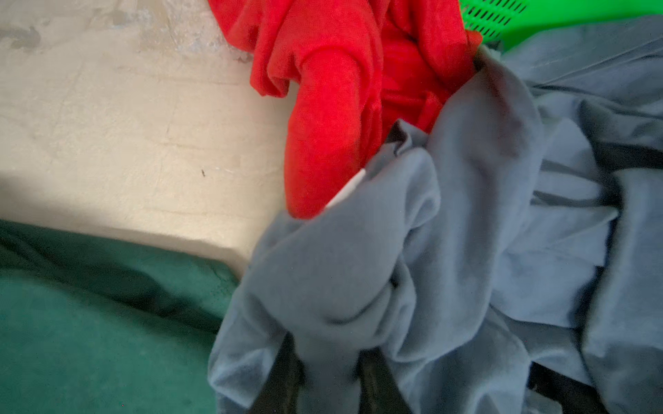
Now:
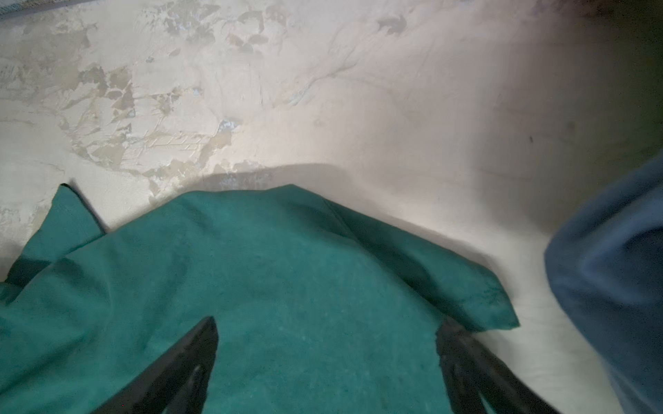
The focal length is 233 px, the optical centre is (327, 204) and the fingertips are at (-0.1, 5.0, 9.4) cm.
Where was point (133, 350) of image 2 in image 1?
out of view
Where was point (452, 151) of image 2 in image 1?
[120, 193]
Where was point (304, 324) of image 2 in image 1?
out of view
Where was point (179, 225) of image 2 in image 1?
out of view
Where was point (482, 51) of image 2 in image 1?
[145, 82]
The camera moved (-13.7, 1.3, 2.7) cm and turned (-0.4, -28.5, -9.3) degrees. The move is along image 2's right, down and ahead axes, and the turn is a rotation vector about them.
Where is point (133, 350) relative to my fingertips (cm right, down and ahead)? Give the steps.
Same point in image 1: out of view, so can't triangulate
Estimated depth ≈ 19.9 cm
Right of the camera ≈ -16.6 cm
Down from the camera ≈ 11.8 cm
From the fingertips = (right, down, depth) - fingertips = (-16.6, 11.8, 19.9) - (-0.1, 5.0, 9.4) = (-16.5, 6.8, 10.5) cm
Between the fingers? no
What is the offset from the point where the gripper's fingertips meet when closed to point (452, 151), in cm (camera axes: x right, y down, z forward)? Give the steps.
Same point in image 1: (120, 193)
Lens distortion: small
Corrected for the turn = (120, 193) rotated by (0.4, 28.5, 9.3) degrees = (276, 177)
Parallax in x = 276 - 452 = -176 px
Pixels from centre = 276 - 327 = -51 px
Depth = (focal length · move right - pixels from centre · move ahead) / parallax = (233 · (-13.7) - (-51) · 2.7) / (-176) = (-3192.1 - (-137.7)) / (-176) = -3054.4 / (-176) = 17.4 cm
Right of the camera ≈ 9.4 cm
Down from the camera ≈ -3.6 cm
From the fingertips = (right, down, depth) - fingertips = (9.4, -3.6, 17.4) - (-0.1, 5.0, 9.4) = (9.5, -8.6, 8.0) cm
Between the fingers? no
